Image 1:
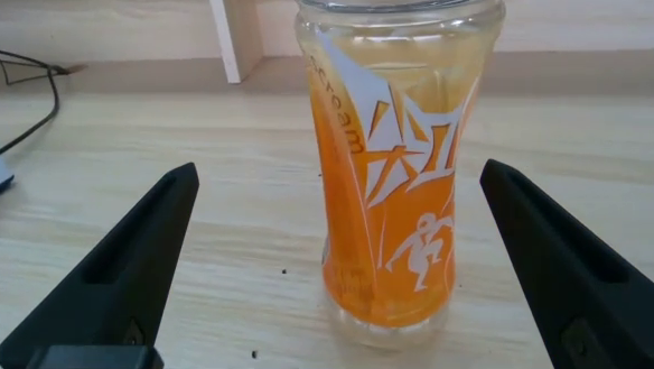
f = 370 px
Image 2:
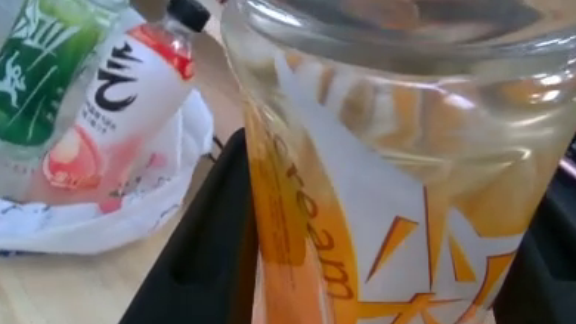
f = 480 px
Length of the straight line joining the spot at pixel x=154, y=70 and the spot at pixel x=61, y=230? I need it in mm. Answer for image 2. about 127 millimetres
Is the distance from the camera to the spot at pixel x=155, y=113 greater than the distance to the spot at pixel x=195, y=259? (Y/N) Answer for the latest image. Y
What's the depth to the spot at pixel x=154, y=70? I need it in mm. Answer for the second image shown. about 361 millimetres
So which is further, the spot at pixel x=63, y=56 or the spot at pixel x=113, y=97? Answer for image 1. the spot at pixel x=63, y=56
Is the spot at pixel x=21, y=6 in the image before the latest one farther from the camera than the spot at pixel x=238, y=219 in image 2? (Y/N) Y
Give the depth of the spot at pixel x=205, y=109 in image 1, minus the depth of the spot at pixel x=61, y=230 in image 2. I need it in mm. 88 millimetres
